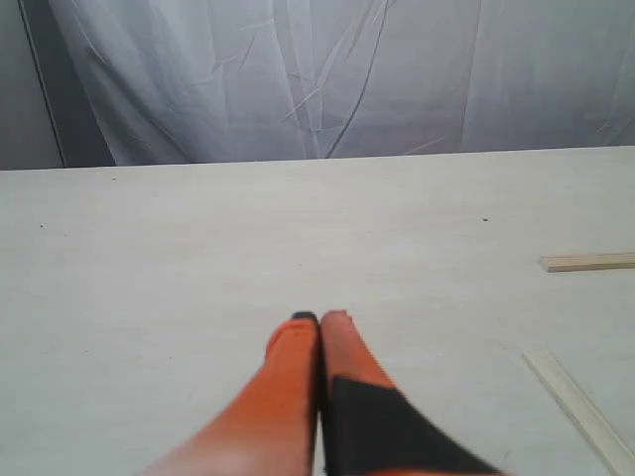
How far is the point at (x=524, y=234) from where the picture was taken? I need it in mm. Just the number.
521
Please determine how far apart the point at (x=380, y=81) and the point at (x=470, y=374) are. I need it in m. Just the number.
0.546
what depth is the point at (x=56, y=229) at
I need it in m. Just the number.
0.524
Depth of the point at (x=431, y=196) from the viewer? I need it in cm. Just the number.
59.6
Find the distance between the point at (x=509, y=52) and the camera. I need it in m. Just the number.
0.778
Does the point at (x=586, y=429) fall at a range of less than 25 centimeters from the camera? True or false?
False
